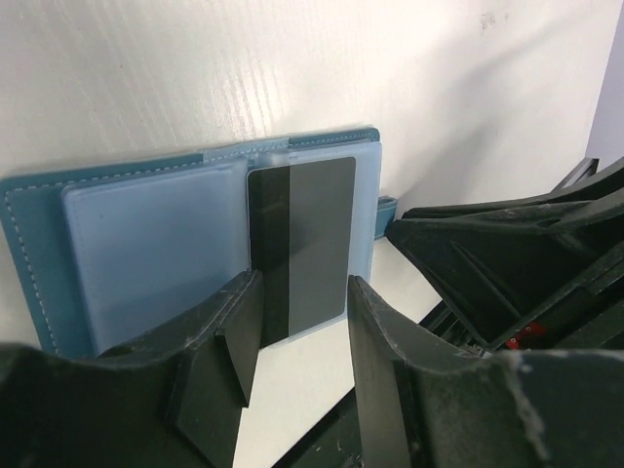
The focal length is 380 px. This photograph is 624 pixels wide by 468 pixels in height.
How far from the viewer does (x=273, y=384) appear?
21.0 centimetres

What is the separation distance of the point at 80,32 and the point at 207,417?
0.344 feet

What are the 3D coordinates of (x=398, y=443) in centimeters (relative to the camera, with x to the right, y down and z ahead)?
(1.4, 3.4, 6.3)

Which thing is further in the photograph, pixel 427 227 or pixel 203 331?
pixel 427 227

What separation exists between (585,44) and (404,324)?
407 mm

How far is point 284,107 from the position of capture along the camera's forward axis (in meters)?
0.15

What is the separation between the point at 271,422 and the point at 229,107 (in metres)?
0.17

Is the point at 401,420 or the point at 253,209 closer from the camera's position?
the point at 401,420

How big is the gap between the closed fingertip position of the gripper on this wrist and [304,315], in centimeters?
4.6

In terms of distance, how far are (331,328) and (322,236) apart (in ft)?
0.25

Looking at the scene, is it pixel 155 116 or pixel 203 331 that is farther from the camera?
pixel 155 116

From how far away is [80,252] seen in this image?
11.5cm

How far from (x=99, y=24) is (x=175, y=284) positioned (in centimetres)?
8.3

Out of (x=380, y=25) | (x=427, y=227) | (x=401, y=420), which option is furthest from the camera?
(x=427, y=227)

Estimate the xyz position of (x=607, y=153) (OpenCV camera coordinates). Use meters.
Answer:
(0.396, -0.114, 0.511)

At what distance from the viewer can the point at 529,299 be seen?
17.2cm

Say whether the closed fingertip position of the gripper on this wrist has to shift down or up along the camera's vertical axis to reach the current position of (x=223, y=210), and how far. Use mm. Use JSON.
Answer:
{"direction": "up", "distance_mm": 26}

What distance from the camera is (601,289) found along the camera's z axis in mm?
152

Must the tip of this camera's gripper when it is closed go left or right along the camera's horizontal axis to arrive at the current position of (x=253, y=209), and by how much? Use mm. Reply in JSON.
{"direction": "left", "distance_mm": 20}

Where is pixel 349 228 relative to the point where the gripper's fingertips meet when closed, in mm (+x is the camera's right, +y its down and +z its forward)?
(21, -21, 38)

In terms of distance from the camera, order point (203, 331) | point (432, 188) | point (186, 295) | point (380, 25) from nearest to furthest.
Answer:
point (203, 331) < point (186, 295) < point (380, 25) < point (432, 188)

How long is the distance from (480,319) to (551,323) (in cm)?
3.1

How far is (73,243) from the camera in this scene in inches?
4.47

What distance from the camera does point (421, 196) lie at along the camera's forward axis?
24.8 cm

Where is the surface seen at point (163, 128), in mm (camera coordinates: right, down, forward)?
(-51, -36, 126)

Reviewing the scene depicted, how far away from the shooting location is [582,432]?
2.9 centimetres

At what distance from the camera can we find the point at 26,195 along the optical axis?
0.10m
